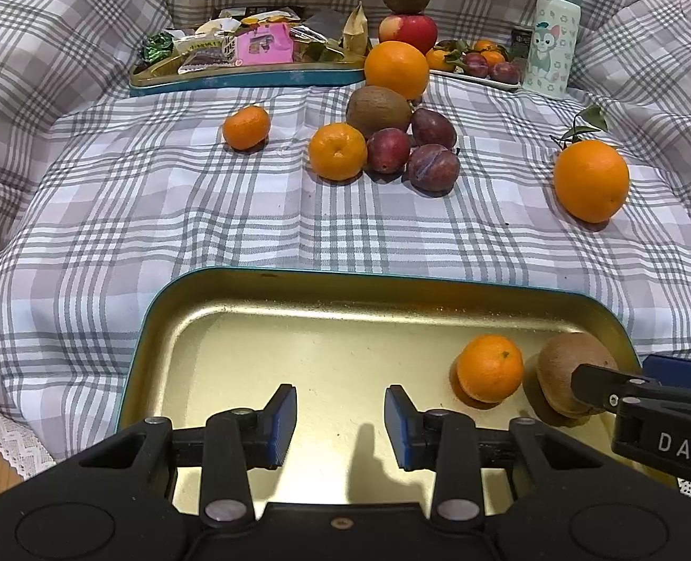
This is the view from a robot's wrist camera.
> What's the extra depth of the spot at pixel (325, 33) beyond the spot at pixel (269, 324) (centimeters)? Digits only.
18.8
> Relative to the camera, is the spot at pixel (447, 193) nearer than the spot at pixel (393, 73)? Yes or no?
Yes.
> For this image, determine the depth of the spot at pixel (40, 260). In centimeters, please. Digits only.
24.0
